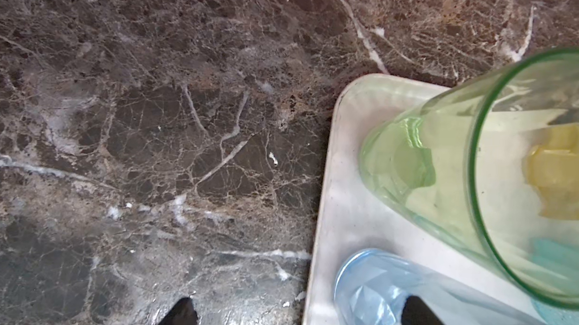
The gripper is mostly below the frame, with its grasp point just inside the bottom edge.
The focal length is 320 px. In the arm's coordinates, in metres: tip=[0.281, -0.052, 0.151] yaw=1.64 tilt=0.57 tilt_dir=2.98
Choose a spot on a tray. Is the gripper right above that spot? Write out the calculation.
Tray: at (357, 223)
Going straight down, the gripper lands at: (264, 225)
Error right in the image ≈ 0.069 m
Error up in the image ≈ 0.000 m
Image right, in the arm's axes = (cos(yaw), sin(yaw)) = (cos(1.64), sin(1.64)) = (-0.069, 0.998)
Image up, in the arm's axes = (-sin(yaw), cos(yaw)) = (-0.998, -0.069)
Move = error right × image right + error up × image up = 0.069 × (-0.069, 0.998) + 0.000 × (-0.998, -0.069) = (-0.005, 0.069) m
Target = tip + move = (0.281, -0.052) + (-0.005, 0.069) = (0.276, 0.017) m
Distance to move = √((-0.005)² + 0.069²) = 0.069 m
Lined up (within 0.02 m)? 0.069 ≥ 0.02, so no
